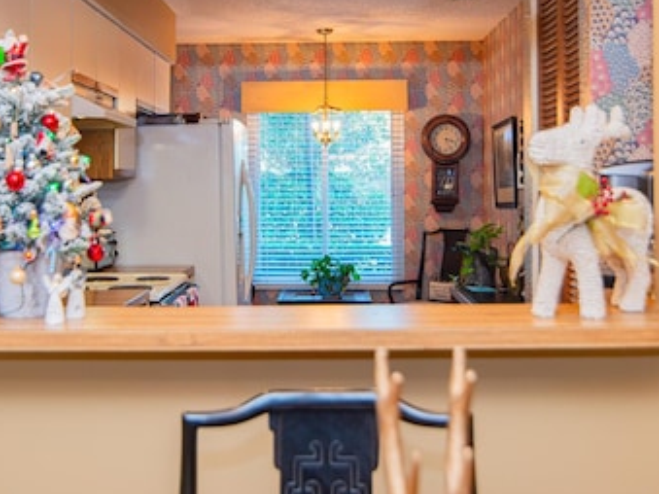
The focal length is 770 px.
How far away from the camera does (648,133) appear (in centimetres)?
242

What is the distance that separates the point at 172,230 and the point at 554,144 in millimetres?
2887

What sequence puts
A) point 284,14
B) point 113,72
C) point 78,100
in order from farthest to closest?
1. point 284,14
2. point 113,72
3. point 78,100

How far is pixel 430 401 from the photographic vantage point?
1.67m

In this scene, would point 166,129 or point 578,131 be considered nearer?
point 578,131

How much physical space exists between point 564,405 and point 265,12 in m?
4.01

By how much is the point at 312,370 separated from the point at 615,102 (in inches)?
53.4

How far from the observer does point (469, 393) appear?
68 centimetres

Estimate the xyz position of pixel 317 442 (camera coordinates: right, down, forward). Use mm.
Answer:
(-19, 294, 1198)

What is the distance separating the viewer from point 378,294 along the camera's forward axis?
6.38 m

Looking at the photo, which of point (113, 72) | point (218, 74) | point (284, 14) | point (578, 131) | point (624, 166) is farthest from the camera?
point (218, 74)

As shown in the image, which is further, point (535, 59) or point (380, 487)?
point (535, 59)

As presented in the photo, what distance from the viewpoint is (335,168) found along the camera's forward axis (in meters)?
6.40

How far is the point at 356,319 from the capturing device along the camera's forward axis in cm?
159

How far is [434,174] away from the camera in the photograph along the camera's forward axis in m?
6.25

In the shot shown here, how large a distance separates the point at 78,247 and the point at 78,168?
166 millimetres

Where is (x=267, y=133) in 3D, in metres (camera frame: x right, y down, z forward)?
(-0.52, -0.95, 6.39)

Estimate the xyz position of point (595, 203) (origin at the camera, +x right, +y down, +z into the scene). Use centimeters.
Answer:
(51, -9, 150)

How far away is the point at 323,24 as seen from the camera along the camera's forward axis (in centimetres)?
549

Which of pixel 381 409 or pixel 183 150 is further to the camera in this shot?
pixel 183 150

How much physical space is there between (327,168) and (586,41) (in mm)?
4032

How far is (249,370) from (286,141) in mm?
4877

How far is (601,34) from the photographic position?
239cm
